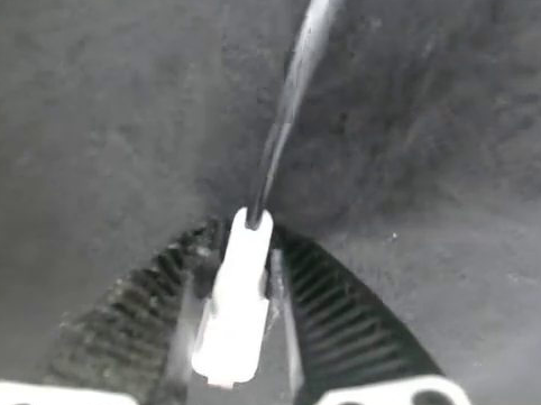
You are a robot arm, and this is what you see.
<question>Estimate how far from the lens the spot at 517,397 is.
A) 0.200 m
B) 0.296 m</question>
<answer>A) 0.200 m</answer>
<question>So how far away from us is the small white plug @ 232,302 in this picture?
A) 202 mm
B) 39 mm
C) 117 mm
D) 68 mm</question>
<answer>C) 117 mm</answer>
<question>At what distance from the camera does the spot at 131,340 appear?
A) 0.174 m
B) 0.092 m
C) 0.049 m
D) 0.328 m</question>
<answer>B) 0.092 m</answer>
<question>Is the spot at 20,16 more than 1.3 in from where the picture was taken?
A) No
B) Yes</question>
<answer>B) Yes</answer>
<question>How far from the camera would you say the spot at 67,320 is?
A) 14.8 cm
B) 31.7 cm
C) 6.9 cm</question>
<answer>A) 14.8 cm</answer>
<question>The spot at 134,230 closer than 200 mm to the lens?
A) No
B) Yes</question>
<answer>B) Yes</answer>
